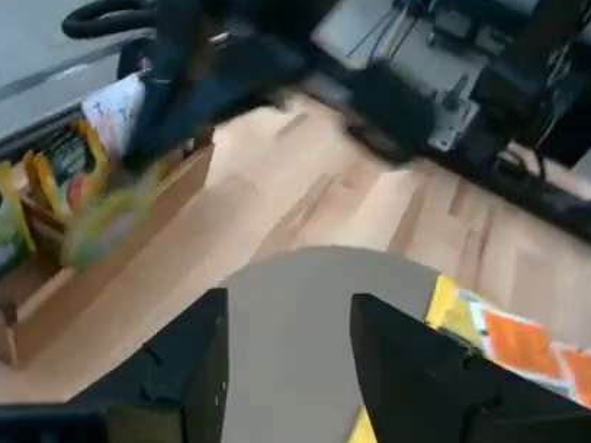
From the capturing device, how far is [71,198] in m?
0.322

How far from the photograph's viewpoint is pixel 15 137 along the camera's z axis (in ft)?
1.277

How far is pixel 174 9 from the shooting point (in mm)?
183

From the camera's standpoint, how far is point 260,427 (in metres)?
0.305

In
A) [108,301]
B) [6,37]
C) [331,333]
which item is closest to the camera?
[108,301]

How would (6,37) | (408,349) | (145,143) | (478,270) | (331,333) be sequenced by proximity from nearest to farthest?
(408,349)
(145,143)
(331,333)
(478,270)
(6,37)

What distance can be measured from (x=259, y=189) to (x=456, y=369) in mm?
415

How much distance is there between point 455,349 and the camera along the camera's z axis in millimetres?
79

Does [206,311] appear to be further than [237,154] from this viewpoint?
No

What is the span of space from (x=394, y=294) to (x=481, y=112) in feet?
0.974

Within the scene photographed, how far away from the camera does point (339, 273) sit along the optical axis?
43.0cm

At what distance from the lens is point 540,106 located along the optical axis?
562mm

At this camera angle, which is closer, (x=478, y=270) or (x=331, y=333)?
(x=331, y=333)

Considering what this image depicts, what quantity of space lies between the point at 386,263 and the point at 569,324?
7.78 inches

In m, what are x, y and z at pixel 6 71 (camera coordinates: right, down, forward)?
(-1.182, -0.613, 1.822)

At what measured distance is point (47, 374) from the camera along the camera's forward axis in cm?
28.1

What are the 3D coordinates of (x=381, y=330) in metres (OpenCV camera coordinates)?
(0.016, 0.020, 0.089)

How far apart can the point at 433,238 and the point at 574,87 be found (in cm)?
54.2

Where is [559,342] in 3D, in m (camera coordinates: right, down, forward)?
(0.249, 0.115, 0.465)

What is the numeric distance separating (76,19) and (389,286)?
5.619ft

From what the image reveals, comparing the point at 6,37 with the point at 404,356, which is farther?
the point at 6,37

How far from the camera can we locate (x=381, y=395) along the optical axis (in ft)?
0.295

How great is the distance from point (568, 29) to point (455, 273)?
0.883 ft
